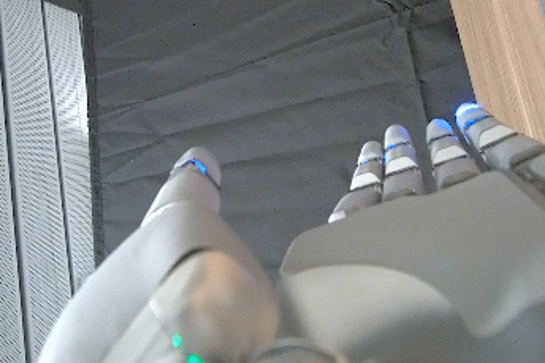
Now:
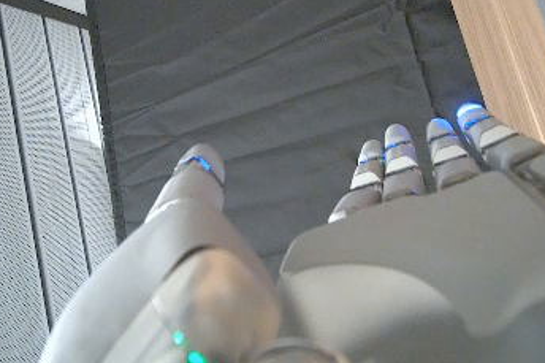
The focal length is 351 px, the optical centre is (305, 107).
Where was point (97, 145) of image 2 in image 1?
[85, 138]
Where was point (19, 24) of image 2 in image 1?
[17, 7]
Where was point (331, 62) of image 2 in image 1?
[328, 73]
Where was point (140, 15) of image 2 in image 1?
[135, 7]
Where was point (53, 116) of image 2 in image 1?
[44, 105]
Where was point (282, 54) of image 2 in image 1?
[277, 61]
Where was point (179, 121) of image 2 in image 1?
[167, 121]
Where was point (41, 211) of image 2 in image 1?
[24, 199]
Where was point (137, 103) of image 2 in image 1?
[125, 99]
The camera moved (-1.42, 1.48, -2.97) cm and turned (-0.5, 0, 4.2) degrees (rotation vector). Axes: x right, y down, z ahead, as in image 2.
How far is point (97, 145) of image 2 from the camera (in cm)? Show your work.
Match in image 1: (85, 138)
Lens distortion: small
Without the rotation = (85, 138) rotated by (0.5, 0, -4.2) degrees = (88, 151)
Disparity in x = 88 − 97 = -9 px, too small to triangulate
Estimated depth ≈ 171.6 cm
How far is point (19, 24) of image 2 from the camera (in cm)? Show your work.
Match in image 1: (17, 7)
Lens distortion: small, but non-square pixels can throw off triangulation
Estimated depth ≈ 150.6 cm
